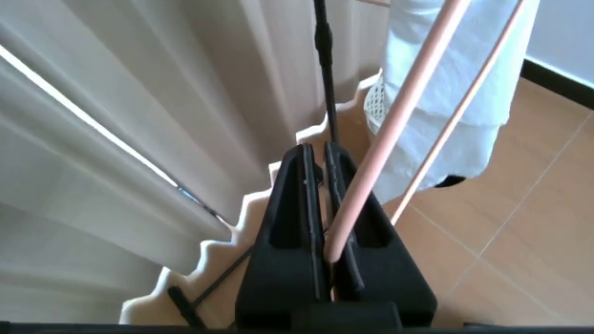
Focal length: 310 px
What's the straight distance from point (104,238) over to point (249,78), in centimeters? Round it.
About 61 cm, straight-line.

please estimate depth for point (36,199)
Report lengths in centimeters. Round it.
It's about 66 cm away.

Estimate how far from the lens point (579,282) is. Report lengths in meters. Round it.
1.03 m or so.

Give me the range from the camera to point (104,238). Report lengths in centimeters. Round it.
Point (104,238) sits about 86 cm away.

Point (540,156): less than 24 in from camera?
nope

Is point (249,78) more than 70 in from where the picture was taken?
nope

